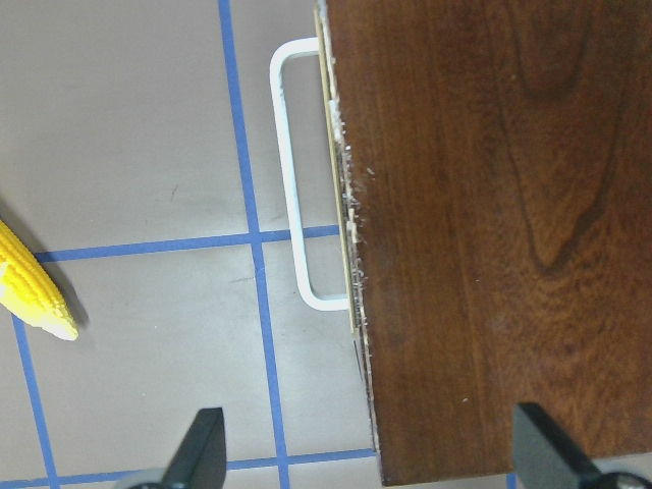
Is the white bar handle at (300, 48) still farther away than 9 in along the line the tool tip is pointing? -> no
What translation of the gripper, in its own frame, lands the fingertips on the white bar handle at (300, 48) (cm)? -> left by 3.1 cm, up by 16.3 cm, forward by 14.7 cm
